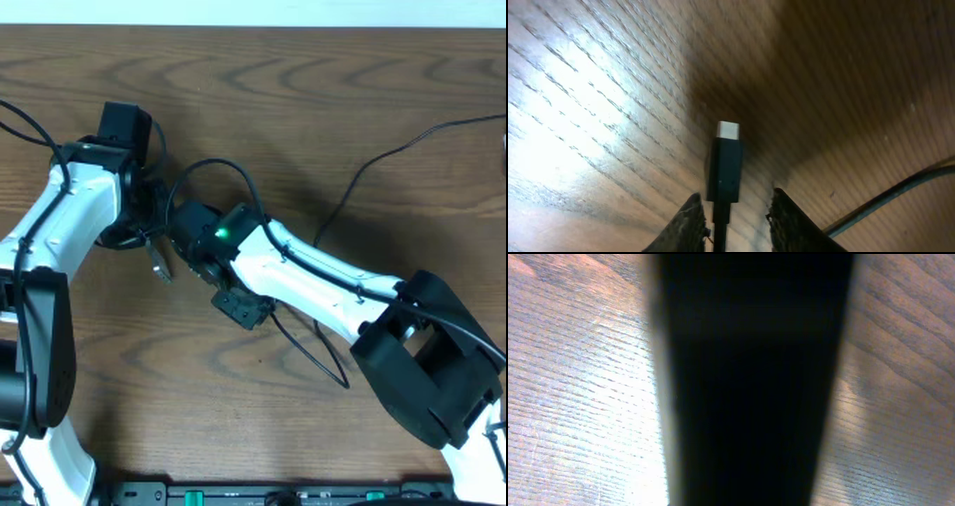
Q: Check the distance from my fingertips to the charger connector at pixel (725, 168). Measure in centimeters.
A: About 2.0 cm.
